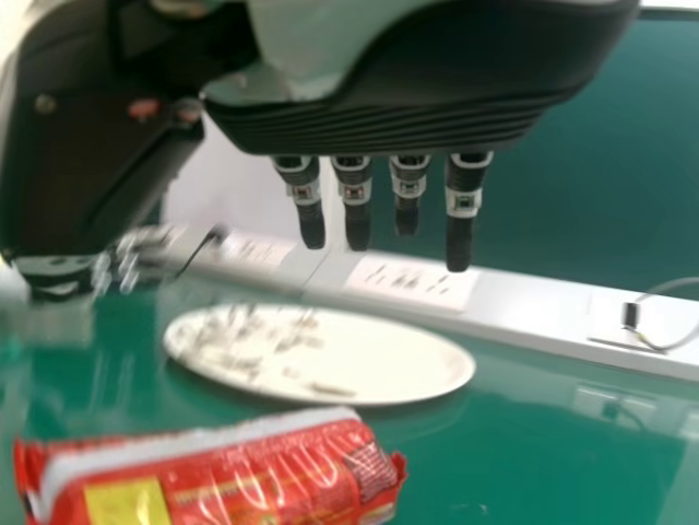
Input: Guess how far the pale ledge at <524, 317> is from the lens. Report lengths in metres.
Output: about 0.553 m
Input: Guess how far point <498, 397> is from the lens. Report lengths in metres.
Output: about 0.338 m
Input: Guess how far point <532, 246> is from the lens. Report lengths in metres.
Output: about 0.617 m
